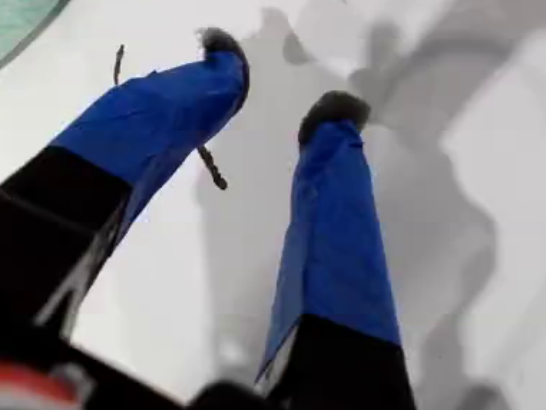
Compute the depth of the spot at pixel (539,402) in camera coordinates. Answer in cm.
18.3 centimeters.
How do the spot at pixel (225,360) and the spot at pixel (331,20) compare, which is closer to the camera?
The spot at pixel (331,20).
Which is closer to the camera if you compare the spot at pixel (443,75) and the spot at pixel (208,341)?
The spot at pixel (443,75).
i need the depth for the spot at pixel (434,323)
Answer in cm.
19.0 centimeters.
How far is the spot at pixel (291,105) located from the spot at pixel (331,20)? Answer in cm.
2.6 centimeters.
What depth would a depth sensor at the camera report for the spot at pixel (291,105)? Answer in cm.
19.3 centimeters.
